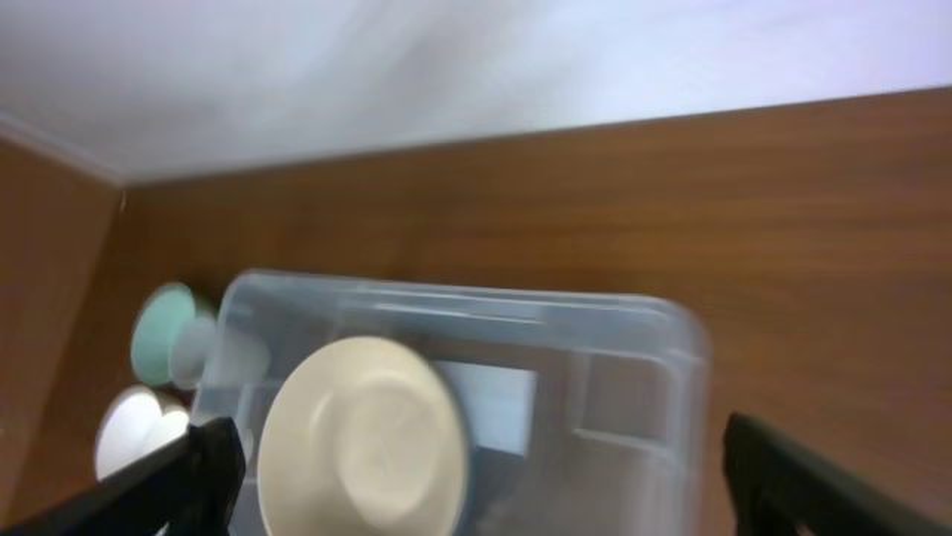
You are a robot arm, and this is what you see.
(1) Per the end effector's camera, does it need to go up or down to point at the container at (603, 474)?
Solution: down
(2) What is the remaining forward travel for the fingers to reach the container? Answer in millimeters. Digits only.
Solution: 212
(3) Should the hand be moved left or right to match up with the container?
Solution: right
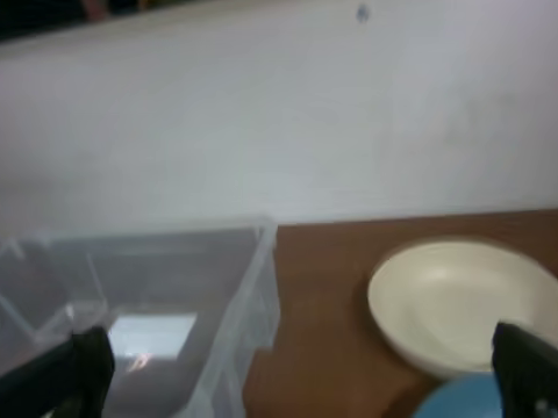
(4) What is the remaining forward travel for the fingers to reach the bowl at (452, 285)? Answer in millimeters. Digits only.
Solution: 321
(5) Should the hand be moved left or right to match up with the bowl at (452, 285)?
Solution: right
